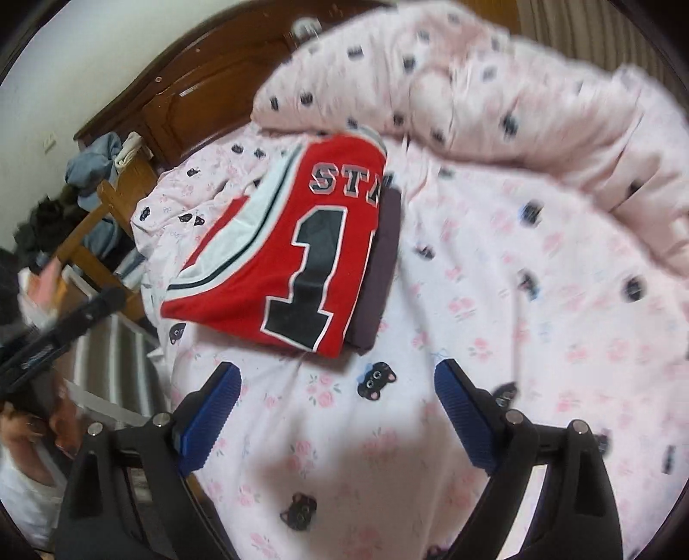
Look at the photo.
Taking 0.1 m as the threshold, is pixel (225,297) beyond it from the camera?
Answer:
Yes
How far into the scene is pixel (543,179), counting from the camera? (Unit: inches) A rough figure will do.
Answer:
11 in
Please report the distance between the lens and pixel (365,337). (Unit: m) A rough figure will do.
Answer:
0.21 m
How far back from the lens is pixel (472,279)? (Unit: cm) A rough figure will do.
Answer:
25 cm
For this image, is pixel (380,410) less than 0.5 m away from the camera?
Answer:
Yes
